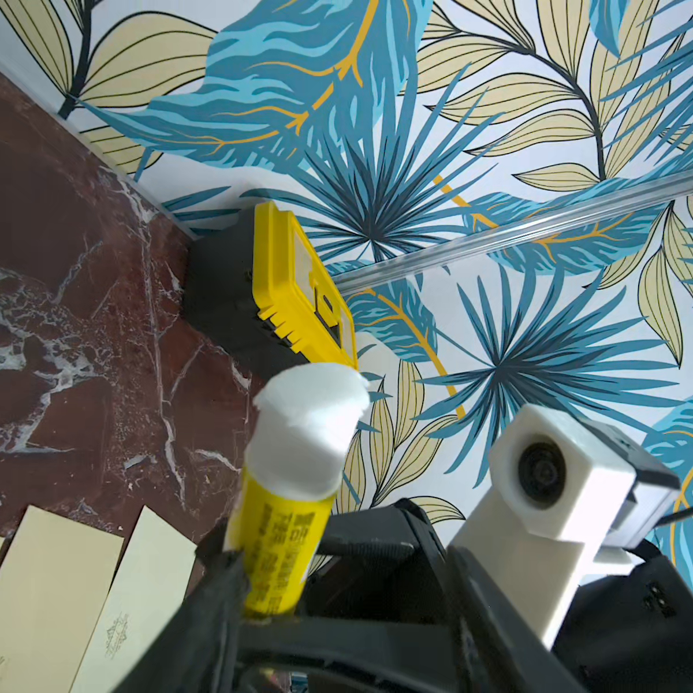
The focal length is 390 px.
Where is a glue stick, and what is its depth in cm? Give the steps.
Location: (293, 463)
Endpoints: (242, 471), (332, 502)
Size in pixels = √((332 − 242)² + (502 − 471)²) = 95 px
Physical size ≈ 2.2 cm
Depth = focal length × physical size ÷ size in pixels = 390 × 2.2 ÷ 95 = 9.0 cm
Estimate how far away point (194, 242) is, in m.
0.625
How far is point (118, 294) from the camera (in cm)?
47.2
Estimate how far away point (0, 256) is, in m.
0.349
